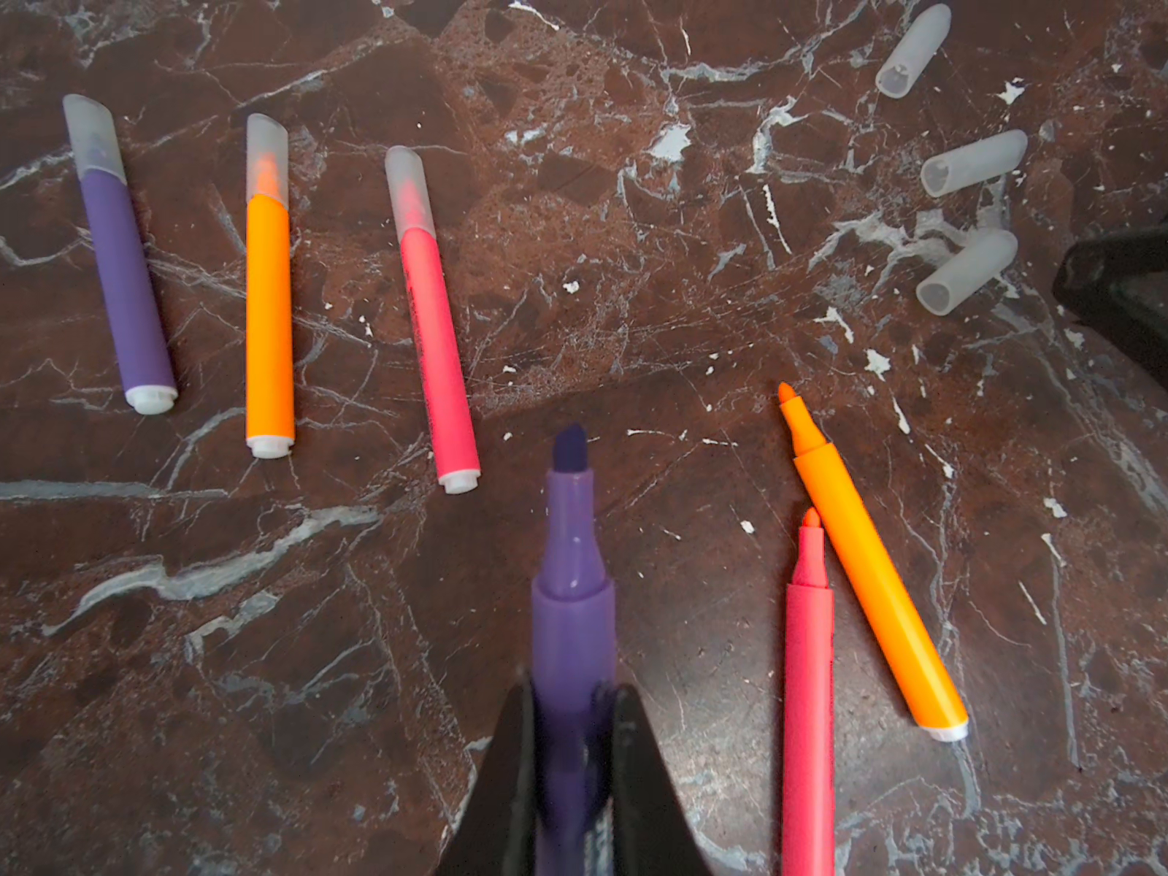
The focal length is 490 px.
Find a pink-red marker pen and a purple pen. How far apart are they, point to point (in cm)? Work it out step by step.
Pink-red marker pen: at (435, 339), depth ≈ 18.7 cm
Purple pen: at (138, 336), depth ≈ 18.8 cm
Gap across the image ≈ 11.5 cm
Depth gap = 18.8 − 18.7 = 0.1 cm
Total distance = √(gap across the image² + depth gap²) = √(11.5² + 0.1²) = 11.5 cm
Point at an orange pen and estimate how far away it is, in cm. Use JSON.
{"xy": [922, 677], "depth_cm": 16.3}
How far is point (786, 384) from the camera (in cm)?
18.9
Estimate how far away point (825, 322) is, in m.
0.201
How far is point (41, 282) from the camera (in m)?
0.206
